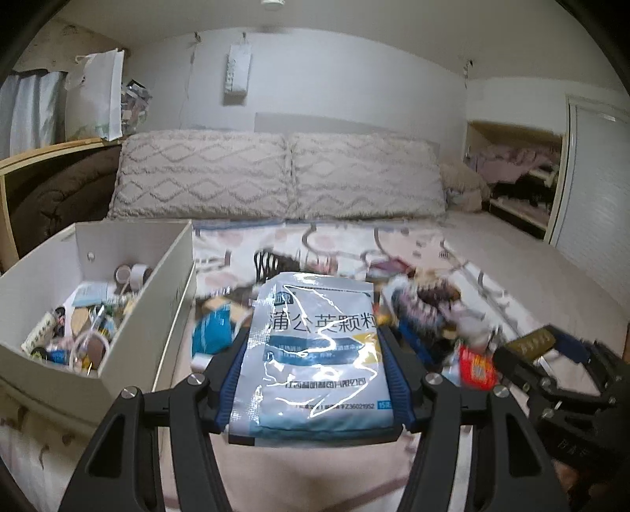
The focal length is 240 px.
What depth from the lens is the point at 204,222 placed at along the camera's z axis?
664mm

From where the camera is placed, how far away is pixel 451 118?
1188 mm

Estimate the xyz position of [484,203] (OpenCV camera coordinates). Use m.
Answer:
(1.057, -0.410, 1.169)

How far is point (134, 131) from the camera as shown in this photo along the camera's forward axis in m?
0.688

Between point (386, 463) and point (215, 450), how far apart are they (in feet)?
0.495

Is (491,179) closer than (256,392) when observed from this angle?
No

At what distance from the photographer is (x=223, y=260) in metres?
0.461

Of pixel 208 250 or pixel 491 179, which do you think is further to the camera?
pixel 491 179

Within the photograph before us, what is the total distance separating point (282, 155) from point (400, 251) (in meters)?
0.553

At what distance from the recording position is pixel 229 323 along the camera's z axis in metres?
0.261

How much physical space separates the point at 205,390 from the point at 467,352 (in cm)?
30.3

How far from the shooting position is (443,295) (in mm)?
310

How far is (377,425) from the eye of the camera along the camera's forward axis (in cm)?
7.5

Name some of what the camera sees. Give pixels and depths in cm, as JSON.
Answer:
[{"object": "blue-white foil sachet", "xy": [315, 347], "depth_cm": 10.2}, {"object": "white cardboard box", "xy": [149, 300], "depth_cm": 17.6}]

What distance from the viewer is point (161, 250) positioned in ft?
1.134

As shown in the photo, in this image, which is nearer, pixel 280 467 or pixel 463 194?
pixel 280 467

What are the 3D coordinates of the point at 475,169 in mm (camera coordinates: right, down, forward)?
(1077, -663, 1233)

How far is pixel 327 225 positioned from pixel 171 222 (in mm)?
358
